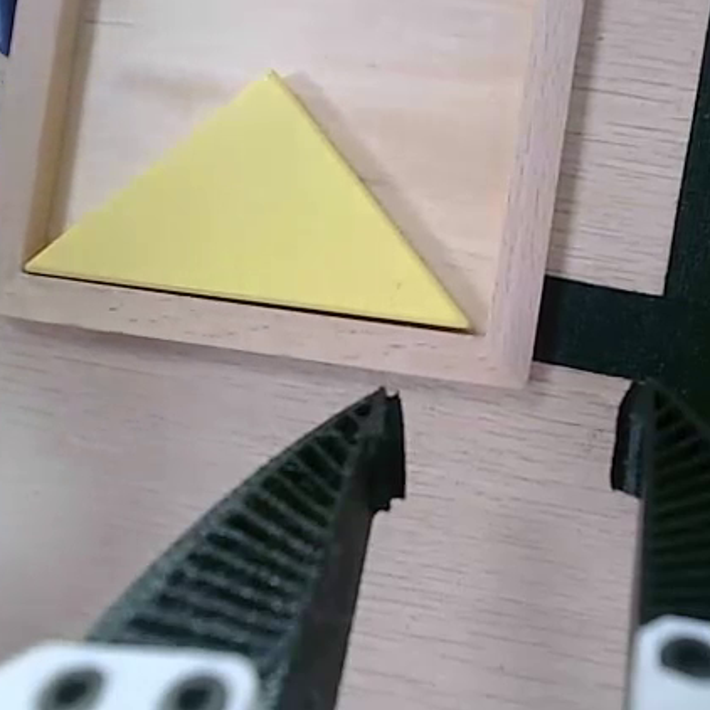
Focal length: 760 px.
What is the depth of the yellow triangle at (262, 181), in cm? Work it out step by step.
Physical span ≈ 4.7 cm
Edges: (247, 300), (277, 76)
Span in the image = √((277 - 247)² + (300 - 76)²) = 226 px
Depth = focal length × physical span / span in the image = 760 × 4.7 / 226 = 15.8 cm
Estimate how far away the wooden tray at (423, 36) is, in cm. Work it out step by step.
Physical span ≈ 12.1 cm
Edges: (6, 77), (559, 155)
Span in the image = √((559 - 6)² + (155 - 77)²) = 558 px
Depth = focal length × physical span / span in the image = 760 × 12.1 / 558 = 16.5 cm
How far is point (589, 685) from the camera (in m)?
0.166
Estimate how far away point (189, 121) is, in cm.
17.0
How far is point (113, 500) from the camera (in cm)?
17.3
